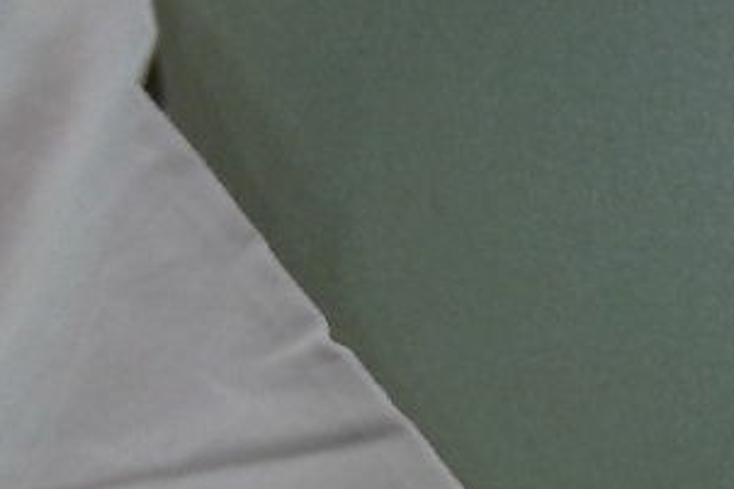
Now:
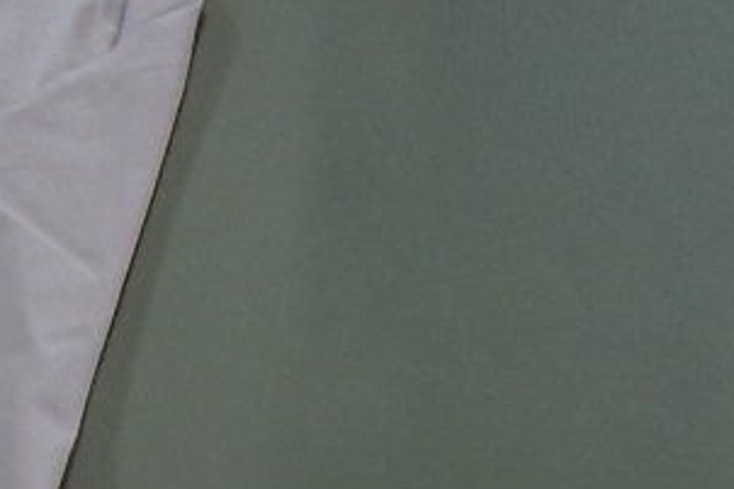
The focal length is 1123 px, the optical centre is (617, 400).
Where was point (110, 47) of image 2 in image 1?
out of view
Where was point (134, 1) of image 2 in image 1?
out of view
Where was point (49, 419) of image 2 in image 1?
out of view
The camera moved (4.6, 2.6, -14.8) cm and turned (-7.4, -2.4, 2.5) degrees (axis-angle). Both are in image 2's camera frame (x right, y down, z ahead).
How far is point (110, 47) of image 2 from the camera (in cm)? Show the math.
Match in image 1: out of view, so can't triangulate
Depth by eye ≈ 32.3 cm
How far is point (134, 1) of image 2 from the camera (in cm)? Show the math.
Match in image 1: out of view, so can't triangulate
Depth by eye ≈ 32.1 cm
